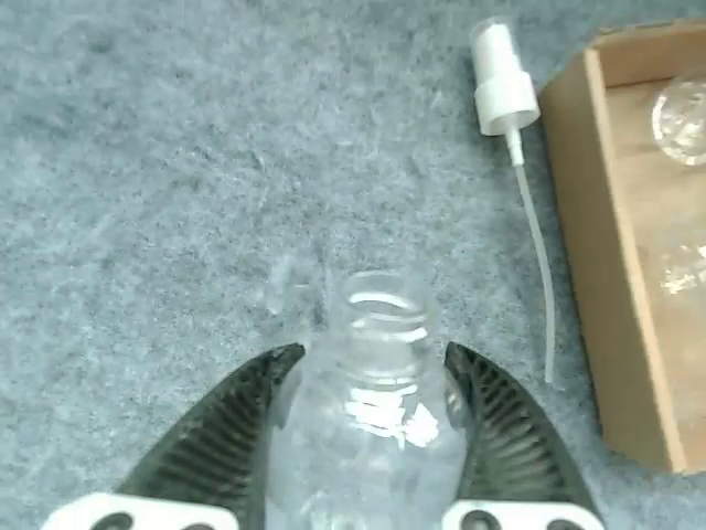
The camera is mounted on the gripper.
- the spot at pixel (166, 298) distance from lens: 7.7 inches
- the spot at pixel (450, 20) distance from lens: 8.4 inches
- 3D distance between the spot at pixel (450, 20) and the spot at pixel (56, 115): 6.5 inches
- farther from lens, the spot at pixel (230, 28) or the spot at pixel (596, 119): the spot at pixel (230, 28)
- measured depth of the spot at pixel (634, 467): 8.3 inches
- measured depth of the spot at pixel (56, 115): 7.7 inches
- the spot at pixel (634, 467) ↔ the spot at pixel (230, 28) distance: 9.8 inches
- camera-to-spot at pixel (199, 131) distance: 7.9 inches
